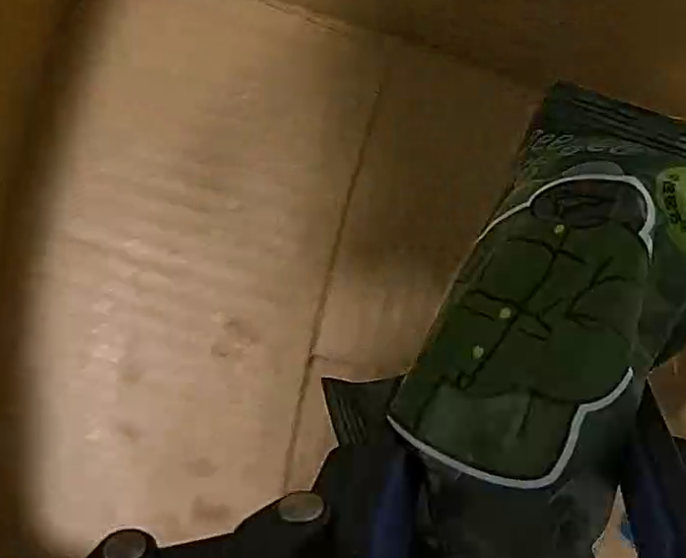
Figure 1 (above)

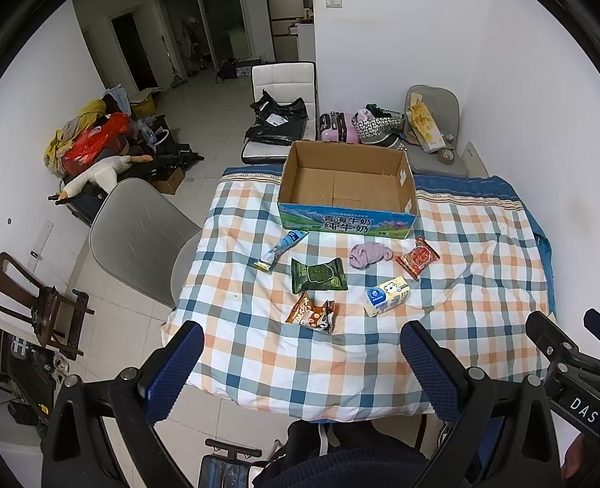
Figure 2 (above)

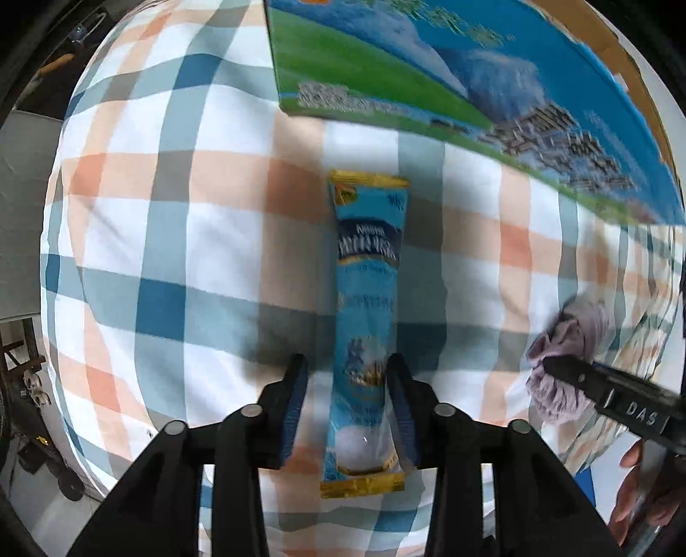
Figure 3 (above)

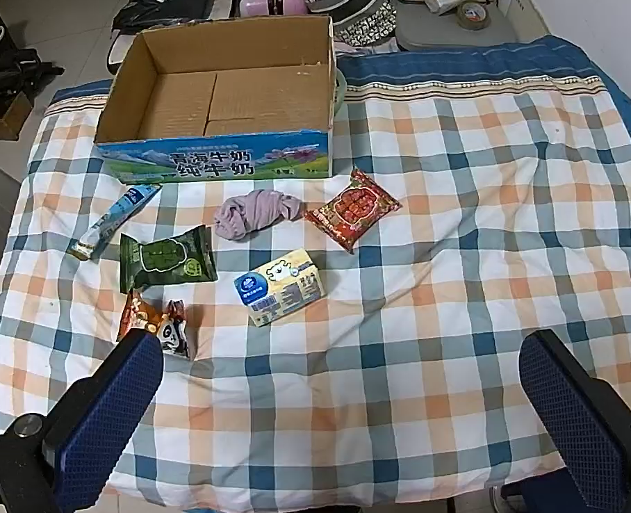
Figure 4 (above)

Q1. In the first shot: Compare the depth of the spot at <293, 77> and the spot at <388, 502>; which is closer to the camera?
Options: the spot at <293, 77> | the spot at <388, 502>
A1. the spot at <388, 502>

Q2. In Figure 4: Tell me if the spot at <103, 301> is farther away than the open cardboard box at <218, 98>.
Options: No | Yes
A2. No

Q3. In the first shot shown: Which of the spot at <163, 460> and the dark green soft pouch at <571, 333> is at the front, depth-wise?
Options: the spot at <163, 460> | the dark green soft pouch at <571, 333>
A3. the dark green soft pouch at <571, 333>

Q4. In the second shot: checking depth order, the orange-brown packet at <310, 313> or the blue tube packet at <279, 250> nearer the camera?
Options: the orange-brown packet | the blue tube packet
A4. the orange-brown packet

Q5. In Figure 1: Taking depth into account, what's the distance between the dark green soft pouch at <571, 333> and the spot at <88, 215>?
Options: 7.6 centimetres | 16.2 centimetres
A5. 16.2 centimetres

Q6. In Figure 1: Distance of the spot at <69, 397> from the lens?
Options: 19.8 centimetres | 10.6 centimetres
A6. 19.8 centimetres

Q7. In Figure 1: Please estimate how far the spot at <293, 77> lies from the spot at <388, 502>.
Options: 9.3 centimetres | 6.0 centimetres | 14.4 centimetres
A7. 14.4 centimetres

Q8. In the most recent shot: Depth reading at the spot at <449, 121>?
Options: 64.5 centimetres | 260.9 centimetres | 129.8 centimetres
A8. 64.5 centimetres

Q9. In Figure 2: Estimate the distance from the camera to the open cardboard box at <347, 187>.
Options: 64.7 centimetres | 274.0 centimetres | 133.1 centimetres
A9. 64.7 centimetres

